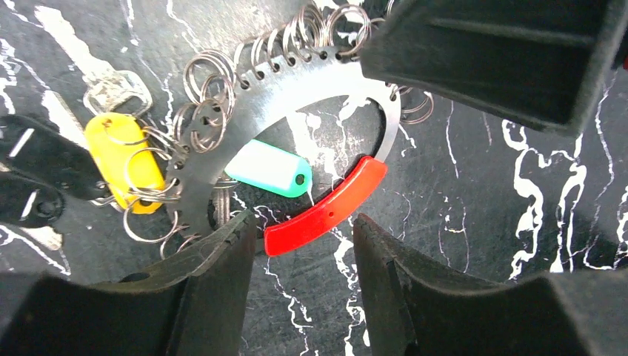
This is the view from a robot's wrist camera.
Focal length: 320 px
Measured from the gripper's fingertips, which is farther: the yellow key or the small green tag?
The yellow key
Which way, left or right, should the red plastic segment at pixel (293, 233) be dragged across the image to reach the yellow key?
Left
